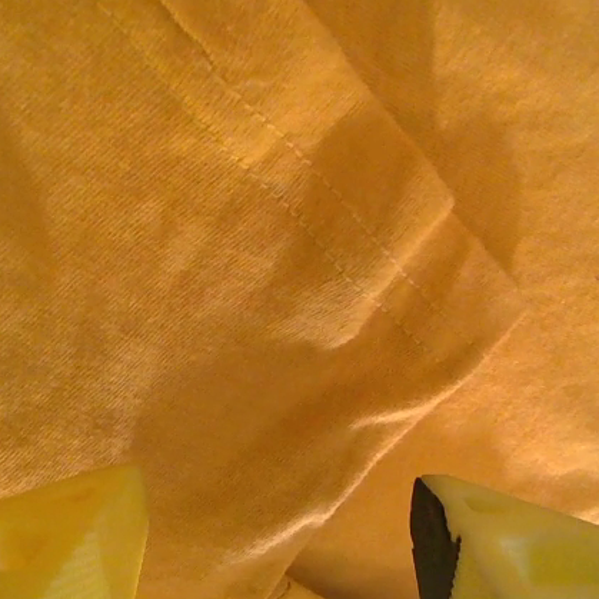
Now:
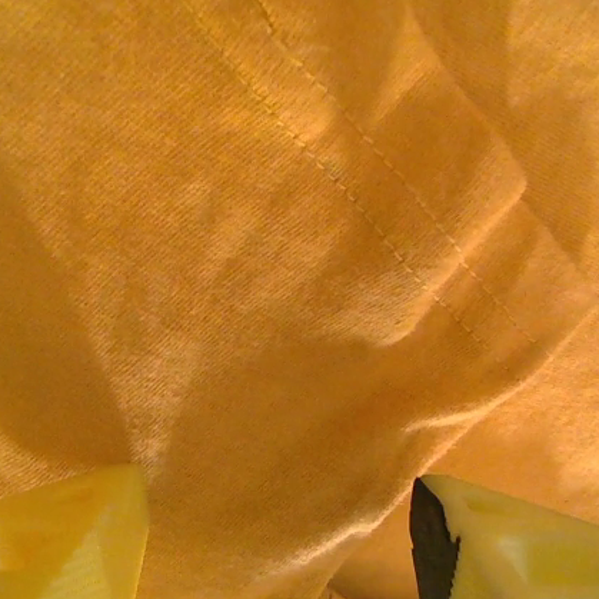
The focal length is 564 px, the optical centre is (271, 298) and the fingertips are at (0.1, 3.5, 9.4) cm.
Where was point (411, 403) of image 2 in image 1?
[357, 402]
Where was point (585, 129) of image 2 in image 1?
[510, 149]
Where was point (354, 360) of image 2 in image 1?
[303, 363]
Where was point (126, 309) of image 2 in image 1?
[88, 318]
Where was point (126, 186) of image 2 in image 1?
[84, 206]
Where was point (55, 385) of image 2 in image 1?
[21, 389]
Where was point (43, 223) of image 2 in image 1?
[8, 240]
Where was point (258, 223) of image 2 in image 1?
[208, 238]
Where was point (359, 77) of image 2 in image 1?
[295, 108]
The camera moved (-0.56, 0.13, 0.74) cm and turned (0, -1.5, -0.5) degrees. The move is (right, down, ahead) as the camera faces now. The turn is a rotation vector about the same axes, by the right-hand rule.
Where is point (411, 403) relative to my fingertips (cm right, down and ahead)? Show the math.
Match in image 1: (357, 402)
Lens distortion: small
Without the rotation = (357, 402) rotated by (0, 1.5, 0.5) degrees = (371, 403)
Disparity in x = 371 - 411 = -40 px
Pixels from centre = 371 - 271 = 100 px
Depth = (focal length × move right - pixels from centre × move ahead) / disparity = (564 × (-0.56) - 100 × 0.74) / (-40) = (-315.84 - 74) / (-40) = -389.84 / (-40) = 9.7 cm
Right of the camera = (x - centre x) × depth / focal length = (411 - 271) × 9.7 / 564 = 2.4 cm
Down from the camera = (y - centre y) × depth / focal length = (403 - 298) × 9.7 / 564 = 1.8 cm
Offset = (right, down, depth) - fingertips = (2.4, 1.8, 9.7) - (0.1, 3.5, 9.4) = (2.3, -1.7, 0.3) cm
Between the fingers? maybe
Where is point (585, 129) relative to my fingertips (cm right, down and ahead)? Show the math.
Match in image 1: (510, 149)
Lens distortion: small
Without the rotation = (510, 149) rotated by (0, 1.5, 0.5) degrees = (529, 149)
Disparity in x = 529 - 585 = -56 px
Pixels from centre = 529 - 271 = 258 px
Depth = (focal length × move right - pixels from centre × move ahead) / disparity = (564 × (-0.56) - 258 × 0.74) / (-56) = (-315.84 - 190.92) / (-56) = -506.76 / (-56) = 9.0 cm
Right of the camera = (x - centre x) × depth / focal length = (585 - 271) × 9.0 / 564 = 5.0 cm
Down from the camera = (y - centre y) × depth / focal length = (129 - 298) × 9.0 / 564 = -2.7 cm
Offset = (right, down, depth) - fingertips = (5.0, -2.7, 9.0) - (0.1, 3.5, 9.4) = (4.9, -6.2, -0.4) cm
Between the fingers? no
